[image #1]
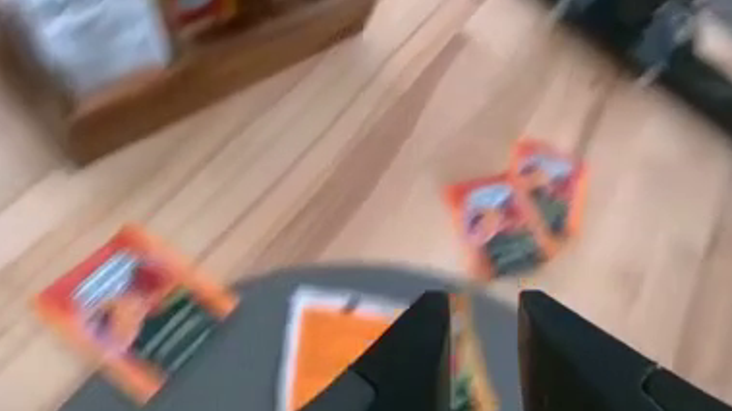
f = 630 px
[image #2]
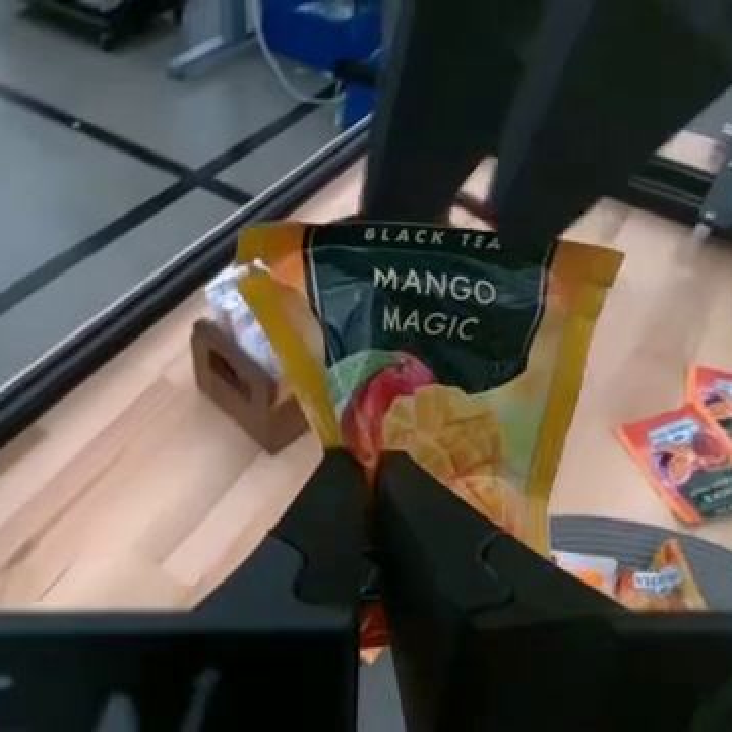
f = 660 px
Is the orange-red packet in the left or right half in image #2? right
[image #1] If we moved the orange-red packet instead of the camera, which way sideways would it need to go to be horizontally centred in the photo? right
